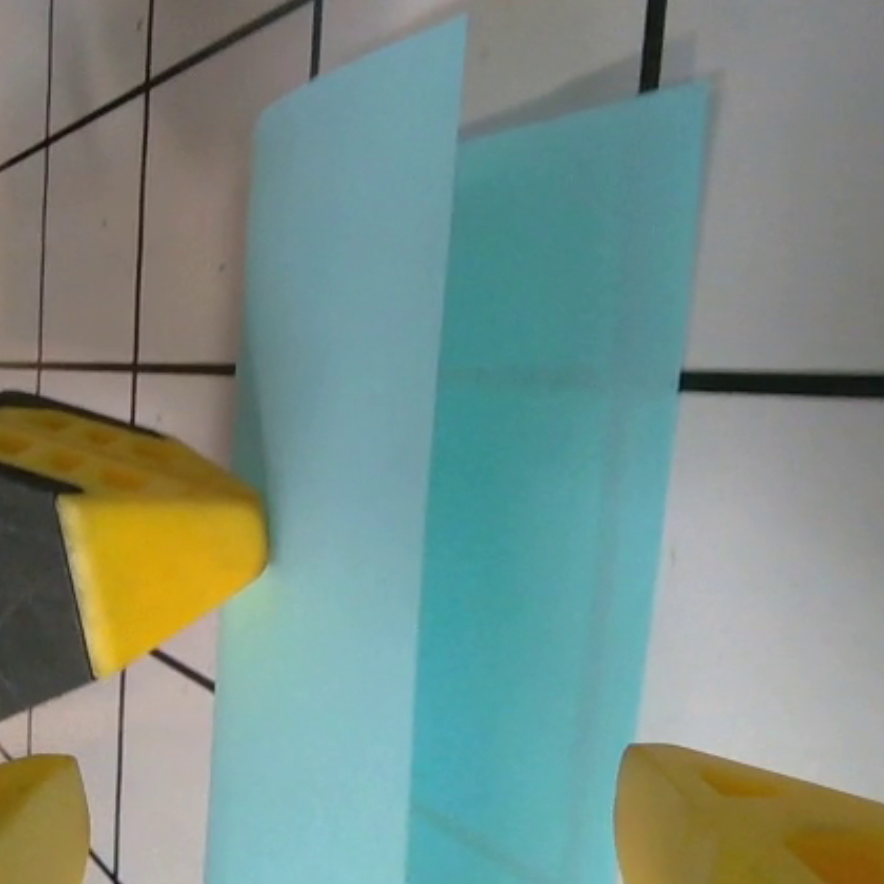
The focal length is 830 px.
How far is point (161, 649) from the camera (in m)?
0.29
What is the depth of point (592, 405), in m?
0.15
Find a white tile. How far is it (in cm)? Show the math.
Position in the image: (205, 114)
Edges: (159, 361), (240, 42)
Apparent size = sqrt((240 - 159)^2 + (361 - 42)^2) = 329 px
True size: about 10.4 cm
Depth = focal length * true size / apparent size = 830 * 10.4 / 329 = 26.2 cm
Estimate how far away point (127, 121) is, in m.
0.31
